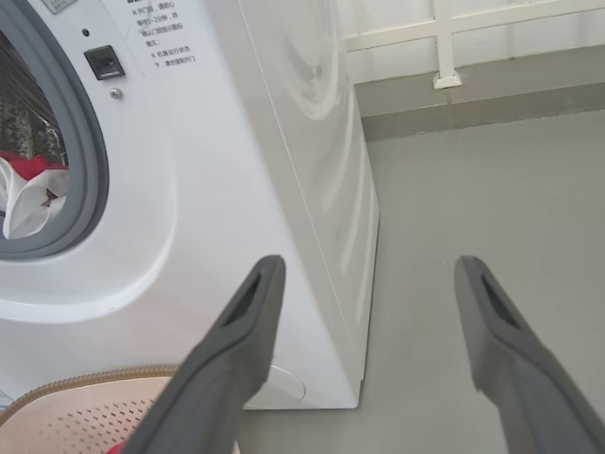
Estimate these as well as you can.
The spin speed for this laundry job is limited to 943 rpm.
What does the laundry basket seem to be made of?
Plastic
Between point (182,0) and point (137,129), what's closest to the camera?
Point (182,0).
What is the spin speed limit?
The spin speed limit is 943 rpm.
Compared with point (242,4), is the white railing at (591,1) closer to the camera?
Nope.
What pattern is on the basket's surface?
Rows of small holes
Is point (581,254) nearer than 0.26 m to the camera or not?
Nope.
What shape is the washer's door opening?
Round
